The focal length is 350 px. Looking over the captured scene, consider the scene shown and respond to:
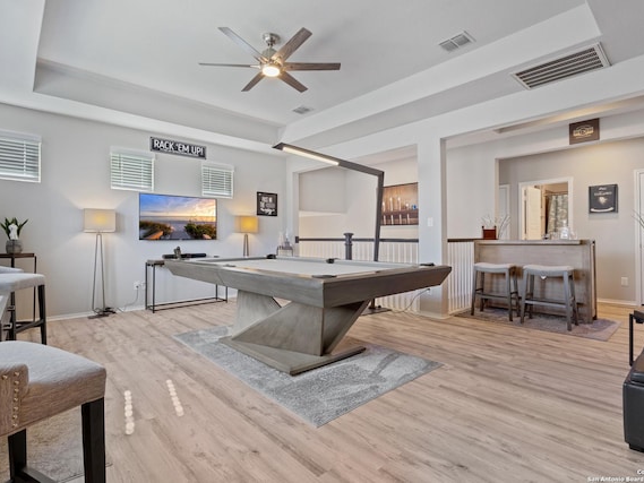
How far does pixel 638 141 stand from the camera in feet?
17.3

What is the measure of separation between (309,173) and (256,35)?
440 centimetres

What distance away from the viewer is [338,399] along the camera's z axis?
2.29m

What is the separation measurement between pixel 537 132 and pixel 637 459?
208 inches

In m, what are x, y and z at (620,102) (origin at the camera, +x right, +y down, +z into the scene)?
(3.68, -1.72, 4.33)

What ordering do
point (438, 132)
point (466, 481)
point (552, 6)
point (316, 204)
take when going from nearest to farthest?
point (466, 481)
point (552, 6)
point (438, 132)
point (316, 204)

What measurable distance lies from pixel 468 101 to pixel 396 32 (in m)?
1.40

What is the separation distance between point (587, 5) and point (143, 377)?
4.37 m

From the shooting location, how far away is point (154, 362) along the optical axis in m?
2.99

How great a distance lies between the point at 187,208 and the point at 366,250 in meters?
2.99

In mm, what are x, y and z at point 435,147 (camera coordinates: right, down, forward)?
(1533, -1272, 4768)

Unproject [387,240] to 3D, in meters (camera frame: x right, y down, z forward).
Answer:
(0.97, -0.02, 5.22)

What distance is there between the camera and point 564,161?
5967 millimetres

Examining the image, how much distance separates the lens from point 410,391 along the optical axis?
240cm

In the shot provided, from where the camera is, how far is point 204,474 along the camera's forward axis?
5.19 feet

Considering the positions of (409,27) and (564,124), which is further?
(564,124)

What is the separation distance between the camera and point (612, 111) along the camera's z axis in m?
4.76

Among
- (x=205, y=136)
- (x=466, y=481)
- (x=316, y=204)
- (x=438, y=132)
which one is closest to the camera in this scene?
(x=466, y=481)

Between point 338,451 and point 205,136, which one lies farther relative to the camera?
point 205,136

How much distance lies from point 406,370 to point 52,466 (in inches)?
87.8

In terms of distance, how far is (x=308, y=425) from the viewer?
78.2 inches

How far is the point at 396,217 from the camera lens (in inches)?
307

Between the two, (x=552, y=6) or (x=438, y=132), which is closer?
(x=552, y=6)
